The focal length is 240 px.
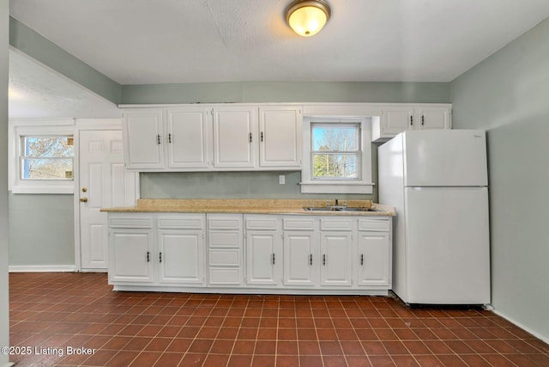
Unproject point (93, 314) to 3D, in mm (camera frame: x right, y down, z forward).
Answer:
(-1658, 1191, 2186)

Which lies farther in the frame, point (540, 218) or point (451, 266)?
point (451, 266)

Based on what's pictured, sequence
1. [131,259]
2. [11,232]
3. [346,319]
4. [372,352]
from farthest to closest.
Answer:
[11,232] > [131,259] > [346,319] > [372,352]

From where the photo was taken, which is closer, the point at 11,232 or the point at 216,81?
the point at 216,81

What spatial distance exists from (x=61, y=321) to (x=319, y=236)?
245cm

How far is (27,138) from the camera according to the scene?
3512 mm

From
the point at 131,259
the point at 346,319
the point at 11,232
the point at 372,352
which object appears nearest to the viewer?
the point at 372,352

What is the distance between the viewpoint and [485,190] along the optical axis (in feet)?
7.27

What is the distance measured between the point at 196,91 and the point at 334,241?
2.36 m

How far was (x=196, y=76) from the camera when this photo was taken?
2.75 m

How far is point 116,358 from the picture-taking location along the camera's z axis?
5.32 ft

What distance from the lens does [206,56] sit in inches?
90.7

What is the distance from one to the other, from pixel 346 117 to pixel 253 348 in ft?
8.38

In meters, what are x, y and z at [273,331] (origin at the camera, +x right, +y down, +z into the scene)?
(-0.01, 1.17, 1.90)

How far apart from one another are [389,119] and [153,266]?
314cm

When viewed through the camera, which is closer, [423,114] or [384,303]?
[384,303]

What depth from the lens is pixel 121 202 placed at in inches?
128

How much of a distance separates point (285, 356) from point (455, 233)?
1.86 meters

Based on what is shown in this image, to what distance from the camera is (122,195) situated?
3.26m

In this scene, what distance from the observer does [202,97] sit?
2.89 meters

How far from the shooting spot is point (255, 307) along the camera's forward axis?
2.28 meters

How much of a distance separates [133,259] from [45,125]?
8.29ft

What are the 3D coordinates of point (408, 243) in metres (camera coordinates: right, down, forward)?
(1.27, 0.57, 2.26)
